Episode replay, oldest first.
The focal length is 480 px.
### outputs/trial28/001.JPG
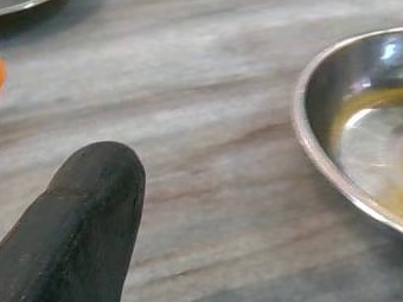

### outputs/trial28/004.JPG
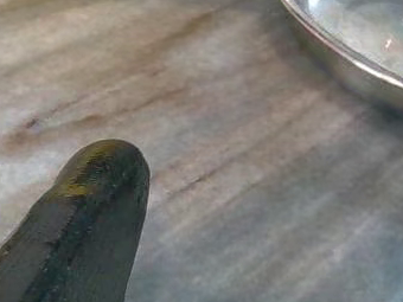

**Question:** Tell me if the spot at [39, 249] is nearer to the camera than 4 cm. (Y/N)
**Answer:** N

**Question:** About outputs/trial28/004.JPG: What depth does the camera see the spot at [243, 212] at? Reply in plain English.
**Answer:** The spot at [243, 212] is at a depth of 14.2 cm.

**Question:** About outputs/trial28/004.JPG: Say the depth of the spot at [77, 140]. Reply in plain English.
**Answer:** Along the camera's viewing axis, the spot at [77, 140] is 15.2 cm out.

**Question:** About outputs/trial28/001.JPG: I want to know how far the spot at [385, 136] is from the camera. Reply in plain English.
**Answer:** The depth of the spot at [385, 136] is 20.3 cm.

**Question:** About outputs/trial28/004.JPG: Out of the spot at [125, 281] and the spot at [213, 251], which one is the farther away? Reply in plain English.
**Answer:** In terms of distance to the camera, between the spot at [125, 281] and the spot at [213, 251] the larger belongs to the spot at [213, 251].

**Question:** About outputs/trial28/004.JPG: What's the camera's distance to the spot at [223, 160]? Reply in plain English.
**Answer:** The image puts the spot at [223, 160] at a depth of 15.4 cm.

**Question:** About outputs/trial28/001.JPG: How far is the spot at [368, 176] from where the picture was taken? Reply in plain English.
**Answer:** The depth of the spot at [368, 176] is 18.9 cm.

